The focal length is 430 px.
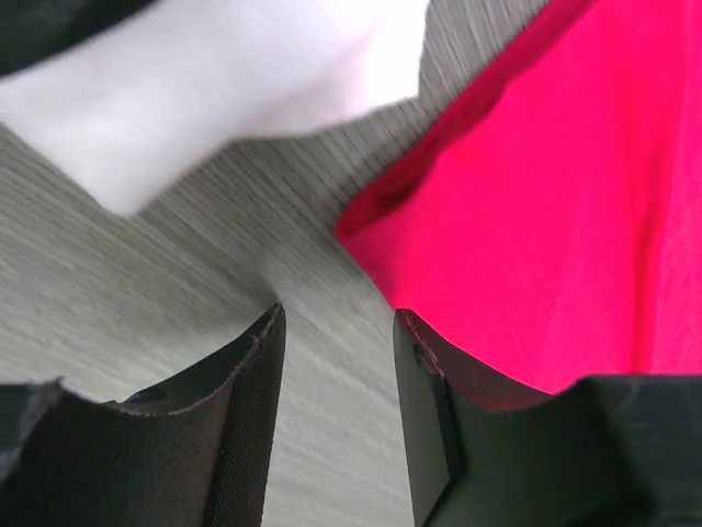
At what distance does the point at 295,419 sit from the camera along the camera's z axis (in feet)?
0.60

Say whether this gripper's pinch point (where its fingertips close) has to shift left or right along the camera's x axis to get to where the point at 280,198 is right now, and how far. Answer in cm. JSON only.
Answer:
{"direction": "left", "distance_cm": 1.9}

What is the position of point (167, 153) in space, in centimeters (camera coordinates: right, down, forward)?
(-2.9, -1.8, 6.7)

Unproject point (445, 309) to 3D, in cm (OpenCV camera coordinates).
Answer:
(4.1, 1.9, 18.9)

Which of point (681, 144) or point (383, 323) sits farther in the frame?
point (681, 144)

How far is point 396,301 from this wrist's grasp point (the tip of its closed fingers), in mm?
30

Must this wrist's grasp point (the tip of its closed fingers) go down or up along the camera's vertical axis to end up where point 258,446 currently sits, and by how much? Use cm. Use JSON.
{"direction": "down", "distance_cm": 2.6}

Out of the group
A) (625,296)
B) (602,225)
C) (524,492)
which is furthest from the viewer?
(625,296)

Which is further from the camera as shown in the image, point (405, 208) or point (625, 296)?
point (625, 296)

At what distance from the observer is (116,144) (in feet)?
0.21

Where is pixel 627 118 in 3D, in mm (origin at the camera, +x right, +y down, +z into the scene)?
(123, -66, 190)

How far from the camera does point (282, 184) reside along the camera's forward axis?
13.1 centimetres

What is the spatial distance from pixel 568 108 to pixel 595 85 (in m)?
0.01

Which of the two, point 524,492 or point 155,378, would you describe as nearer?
point 524,492

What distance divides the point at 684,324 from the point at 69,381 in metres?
0.42

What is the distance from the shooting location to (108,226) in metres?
0.11

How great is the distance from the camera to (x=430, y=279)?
0.17 m

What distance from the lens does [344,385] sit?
0.614ft

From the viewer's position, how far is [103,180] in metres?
0.07

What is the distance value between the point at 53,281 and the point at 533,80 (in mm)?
164

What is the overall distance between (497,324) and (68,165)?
0.20m

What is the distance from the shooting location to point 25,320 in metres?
0.11

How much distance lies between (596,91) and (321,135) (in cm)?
11.8

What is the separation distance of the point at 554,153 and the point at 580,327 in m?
0.13

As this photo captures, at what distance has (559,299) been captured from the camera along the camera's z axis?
23.3 centimetres

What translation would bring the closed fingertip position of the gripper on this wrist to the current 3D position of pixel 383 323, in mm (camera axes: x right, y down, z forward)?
(16, 6, 31)

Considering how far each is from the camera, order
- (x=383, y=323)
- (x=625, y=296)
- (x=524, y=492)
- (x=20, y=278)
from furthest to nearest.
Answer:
(x=625, y=296) > (x=383, y=323) > (x=20, y=278) > (x=524, y=492)
